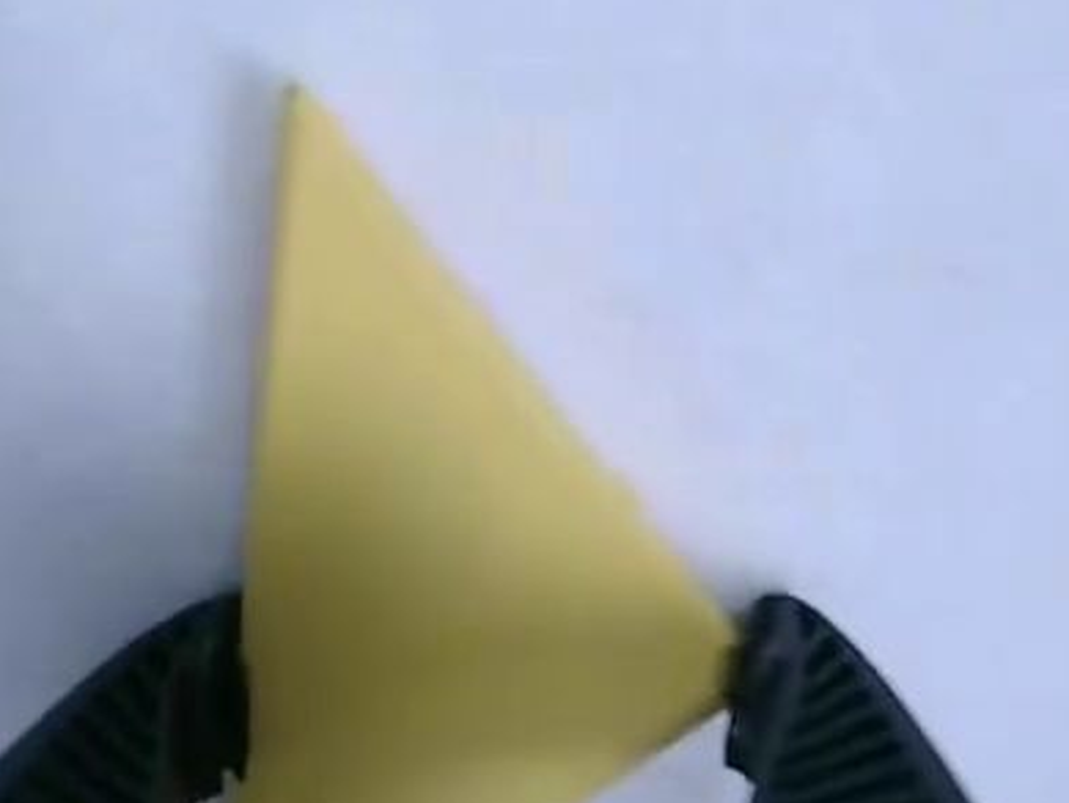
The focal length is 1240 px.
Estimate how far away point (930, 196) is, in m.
0.12
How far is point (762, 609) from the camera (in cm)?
13.2
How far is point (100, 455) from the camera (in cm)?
12.8
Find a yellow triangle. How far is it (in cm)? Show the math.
Pixel: (476, 633)
Edge pixels: (249, 562), (703, 596)
Span in pixels = √((703 - 249)² + (596 - 562)²) = 455 px
True span ≈ 4.9 cm
Distance = focal length · true span / span in pixels = 1240 · 4.9 / 455 = 13.4 cm
